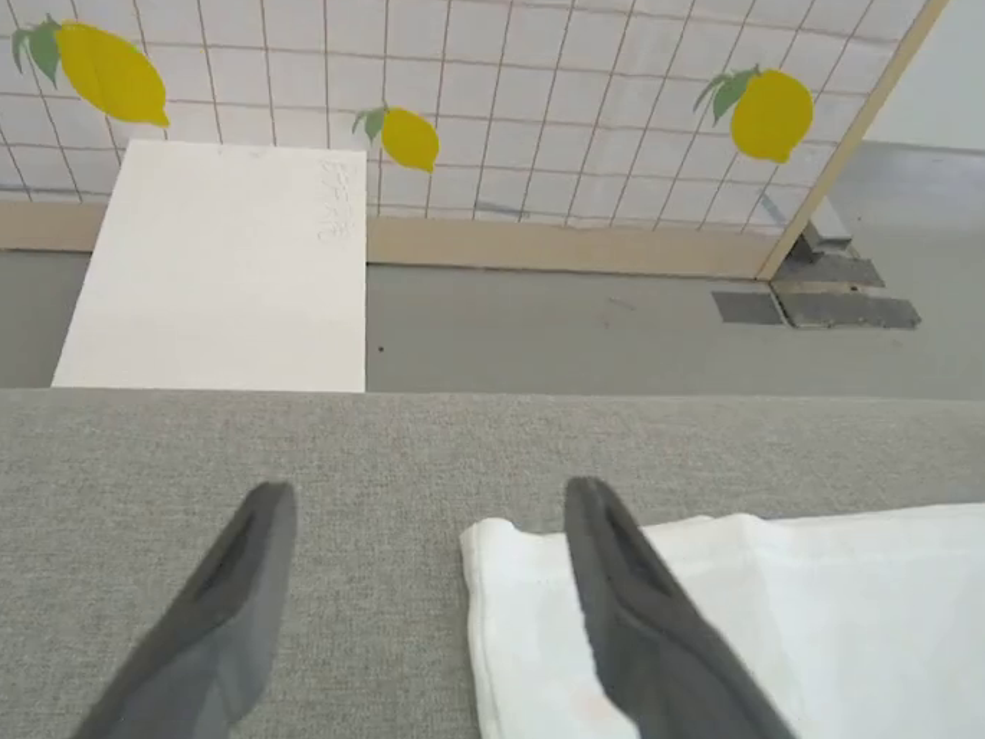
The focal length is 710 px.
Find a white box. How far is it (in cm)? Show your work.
Location: (219, 272)
Edges: (90, 262), (365, 267)
Size in pixels = sqrt((365 - 90)**2 + (267 - 262)**2) = 275 px
Physical size ~ 22.4 cm
Depth = focal length * physical size / size in pixels = 710 * 22.4 / 275 = 57.8 cm
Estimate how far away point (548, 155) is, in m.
0.687
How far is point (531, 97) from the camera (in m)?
0.636
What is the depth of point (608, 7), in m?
0.572
